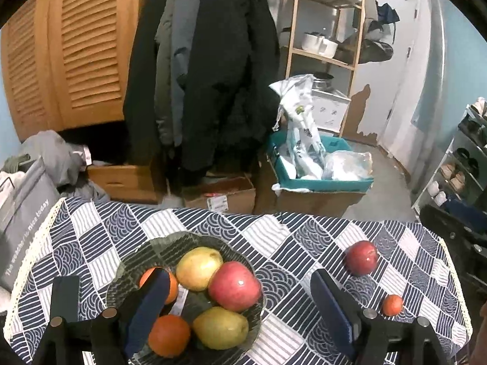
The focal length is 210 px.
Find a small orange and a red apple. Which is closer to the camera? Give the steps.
Small orange: pixel (175, 287), depth ~ 30.3 cm
Red apple: pixel (233, 287), depth ~ 25.2 cm
Comparison: 25.2 < 30.3
Closer to the camera: red apple
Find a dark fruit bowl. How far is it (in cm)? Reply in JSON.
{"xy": [198, 362], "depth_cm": 25.2}
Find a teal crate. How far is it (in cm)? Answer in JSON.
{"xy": [331, 143], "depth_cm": 78.2}
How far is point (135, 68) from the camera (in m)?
0.430
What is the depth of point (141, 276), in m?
0.341
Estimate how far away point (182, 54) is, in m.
0.407
